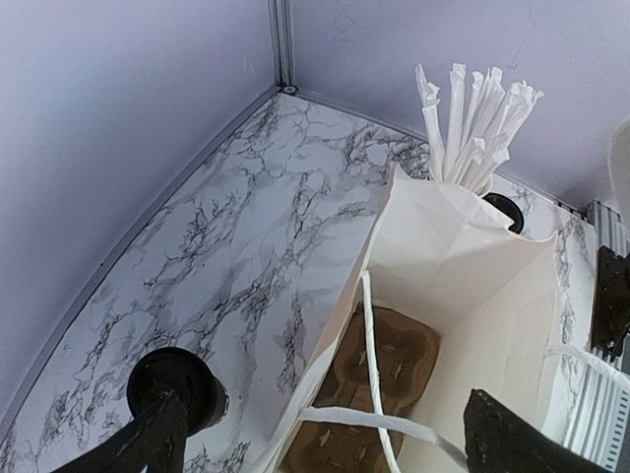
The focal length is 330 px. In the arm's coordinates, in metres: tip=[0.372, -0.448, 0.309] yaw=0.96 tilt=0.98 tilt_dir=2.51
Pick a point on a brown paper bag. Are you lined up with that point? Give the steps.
Brown paper bag: at (445, 263)
Going straight down, the gripper lands at: (321, 423)
Offset right in the picture ≈ 0.093 m
Offset up in the picture ≈ 0.106 m
Picture right, in the arm's axes = (cos(yaw), sin(yaw)) = (cos(0.96), sin(0.96)) = (0.574, 0.819)
Picture up, in the arm's axes = (-sin(yaw), cos(yaw)) = (-0.819, 0.574)
Move = offset right × picture right + offset up × picture up = 0.093 × (0.574, 0.819) + 0.106 × (-0.819, 0.574) = (-0.033, 0.137) m
Goal = tip + move = (0.372, -0.448) + (-0.033, 0.137) = (0.339, -0.311) m
Distance to move = √((-0.033)² + 0.137²) = 0.141 m
Lined up (within 0.02 m)? 0.141 ≥ 0.02, so no
